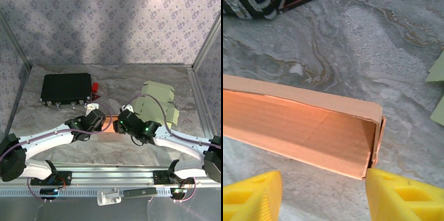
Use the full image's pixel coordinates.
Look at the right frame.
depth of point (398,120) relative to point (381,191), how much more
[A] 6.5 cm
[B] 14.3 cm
B
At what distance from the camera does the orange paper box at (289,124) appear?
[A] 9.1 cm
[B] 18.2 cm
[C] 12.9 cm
C
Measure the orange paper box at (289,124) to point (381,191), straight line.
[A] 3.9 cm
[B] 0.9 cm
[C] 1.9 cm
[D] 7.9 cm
D
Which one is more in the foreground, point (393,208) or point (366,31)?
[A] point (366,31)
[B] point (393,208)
B
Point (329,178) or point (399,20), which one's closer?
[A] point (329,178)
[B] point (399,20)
A
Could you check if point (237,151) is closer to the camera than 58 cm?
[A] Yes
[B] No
A
